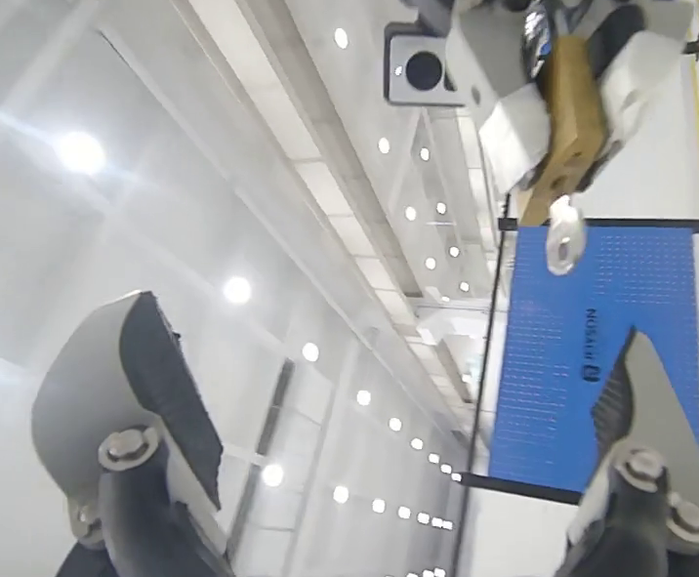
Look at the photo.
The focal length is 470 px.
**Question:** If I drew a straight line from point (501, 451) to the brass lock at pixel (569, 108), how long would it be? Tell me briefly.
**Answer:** roughly 227 cm

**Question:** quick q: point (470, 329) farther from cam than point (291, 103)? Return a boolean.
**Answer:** True

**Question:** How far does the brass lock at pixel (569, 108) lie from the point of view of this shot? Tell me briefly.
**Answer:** Maybe 11 cm.

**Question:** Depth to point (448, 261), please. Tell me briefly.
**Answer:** 618 cm.

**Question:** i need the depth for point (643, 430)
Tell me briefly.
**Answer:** It's about 9 cm away.

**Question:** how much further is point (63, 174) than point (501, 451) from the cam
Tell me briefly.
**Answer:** Approximately 133 cm.

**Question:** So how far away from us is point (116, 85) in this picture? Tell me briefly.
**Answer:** About 371 cm.

